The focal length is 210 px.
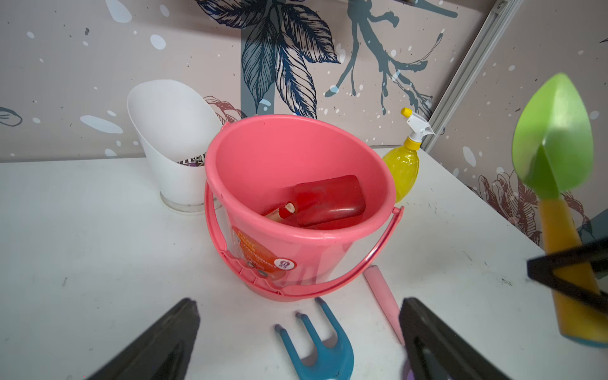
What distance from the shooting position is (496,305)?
36.1 centimetres

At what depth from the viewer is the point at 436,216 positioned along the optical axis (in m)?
0.50

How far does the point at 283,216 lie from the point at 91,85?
1.435 ft

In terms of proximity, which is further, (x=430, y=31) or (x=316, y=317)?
(x=430, y=31)

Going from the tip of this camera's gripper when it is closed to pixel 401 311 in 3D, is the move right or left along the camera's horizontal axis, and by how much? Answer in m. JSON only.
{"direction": "right", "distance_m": 0.046}

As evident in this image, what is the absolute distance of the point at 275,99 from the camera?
54.7cm

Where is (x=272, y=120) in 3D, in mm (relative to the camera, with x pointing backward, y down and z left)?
(-306, -87, 40)

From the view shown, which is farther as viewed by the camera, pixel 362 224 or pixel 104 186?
pixel 104 186

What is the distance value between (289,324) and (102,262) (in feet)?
0.88

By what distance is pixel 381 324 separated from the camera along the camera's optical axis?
11.96 inches

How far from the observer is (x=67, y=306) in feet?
0.83

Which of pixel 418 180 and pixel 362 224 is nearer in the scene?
pixel 362 224

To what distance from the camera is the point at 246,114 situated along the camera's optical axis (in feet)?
1.78

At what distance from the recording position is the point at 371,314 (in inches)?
12.24

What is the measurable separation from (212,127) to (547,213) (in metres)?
0.42

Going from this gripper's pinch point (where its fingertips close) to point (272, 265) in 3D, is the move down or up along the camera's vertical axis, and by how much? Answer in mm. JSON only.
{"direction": "down", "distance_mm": 27}

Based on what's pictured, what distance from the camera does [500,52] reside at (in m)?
0.59

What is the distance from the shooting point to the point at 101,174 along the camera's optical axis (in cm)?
40.3

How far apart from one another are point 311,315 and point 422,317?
24.7 centimetres

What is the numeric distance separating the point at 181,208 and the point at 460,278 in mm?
507

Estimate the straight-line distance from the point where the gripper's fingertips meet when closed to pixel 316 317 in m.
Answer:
0.23

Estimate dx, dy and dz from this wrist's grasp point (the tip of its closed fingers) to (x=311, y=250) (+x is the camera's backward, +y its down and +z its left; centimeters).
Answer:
(-9.5, 0.3, -0.9)

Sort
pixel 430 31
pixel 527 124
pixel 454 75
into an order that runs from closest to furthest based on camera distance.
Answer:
1. pixel 527 124
2. pixel 430 31
3. pixel 454 75

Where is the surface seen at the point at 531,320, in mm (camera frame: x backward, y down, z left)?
(-352, 208, -381)

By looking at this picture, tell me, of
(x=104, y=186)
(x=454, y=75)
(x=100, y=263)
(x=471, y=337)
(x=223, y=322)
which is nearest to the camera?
(x=223, y=322)

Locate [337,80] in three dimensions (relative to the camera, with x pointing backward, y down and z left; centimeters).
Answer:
(-57.9, -26.6, -9.9)

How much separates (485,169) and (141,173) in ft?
2.96
